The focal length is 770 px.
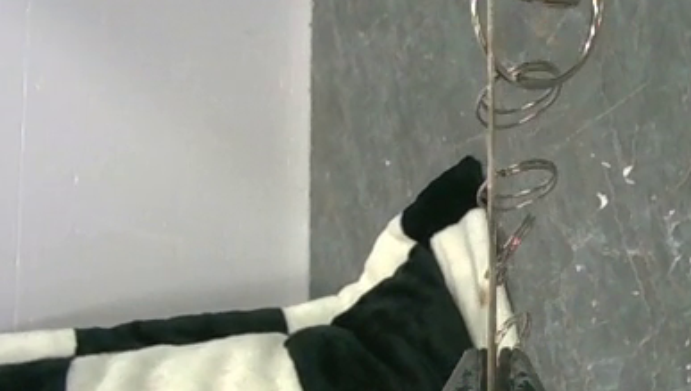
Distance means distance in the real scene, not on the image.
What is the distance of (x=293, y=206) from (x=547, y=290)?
347 millimetres

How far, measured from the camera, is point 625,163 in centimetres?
45.5

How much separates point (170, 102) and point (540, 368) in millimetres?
422

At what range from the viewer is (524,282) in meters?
0.516

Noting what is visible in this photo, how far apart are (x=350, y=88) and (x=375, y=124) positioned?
5.6cm

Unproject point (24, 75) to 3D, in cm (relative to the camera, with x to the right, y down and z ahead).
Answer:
(-24.9, -9.2, 68.7)

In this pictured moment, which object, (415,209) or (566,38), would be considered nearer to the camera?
(566,38)

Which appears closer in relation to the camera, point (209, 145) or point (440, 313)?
point (440, 313)

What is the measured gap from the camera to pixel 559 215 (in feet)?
1.626

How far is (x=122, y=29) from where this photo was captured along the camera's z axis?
0.731 m

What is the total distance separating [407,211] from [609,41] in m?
0.204

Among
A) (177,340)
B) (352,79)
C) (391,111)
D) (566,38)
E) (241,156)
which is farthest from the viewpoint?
(241,156)

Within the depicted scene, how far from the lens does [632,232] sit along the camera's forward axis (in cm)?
44.4

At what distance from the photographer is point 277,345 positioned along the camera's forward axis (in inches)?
20.99

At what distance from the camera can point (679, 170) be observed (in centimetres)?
42.2

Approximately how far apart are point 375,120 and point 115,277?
0.257 metres

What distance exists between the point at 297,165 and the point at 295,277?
0.365 ft

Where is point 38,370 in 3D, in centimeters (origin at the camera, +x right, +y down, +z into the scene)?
(-18.7, 11.0, 51.9)

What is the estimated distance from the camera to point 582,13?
1.632 ft

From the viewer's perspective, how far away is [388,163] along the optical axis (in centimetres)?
66.3

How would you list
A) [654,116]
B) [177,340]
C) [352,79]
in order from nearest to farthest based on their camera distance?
1. [654,116]
2. [177,340]
3. [352,79]

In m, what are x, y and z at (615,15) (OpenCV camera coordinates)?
(0.169, -0.115, 0.475)

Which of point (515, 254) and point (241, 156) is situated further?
point (241, 156)
